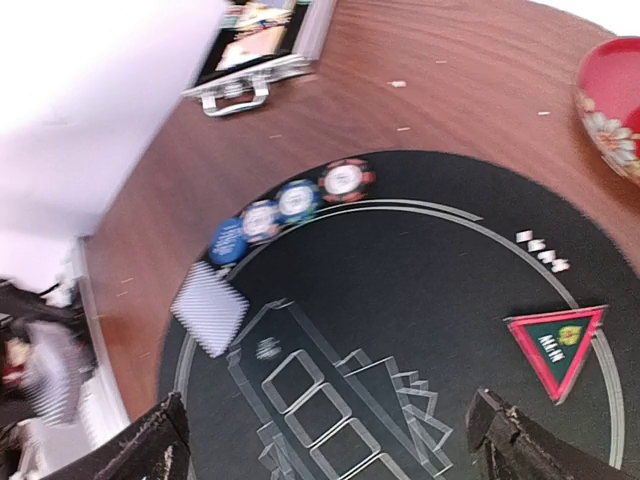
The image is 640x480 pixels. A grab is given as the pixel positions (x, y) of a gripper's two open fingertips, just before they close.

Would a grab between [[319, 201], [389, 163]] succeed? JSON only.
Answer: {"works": false, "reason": "blocked"}

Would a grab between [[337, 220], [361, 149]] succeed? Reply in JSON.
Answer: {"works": true}

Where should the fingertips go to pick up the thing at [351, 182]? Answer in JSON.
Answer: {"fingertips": [[347, 152], [351, 217]]}

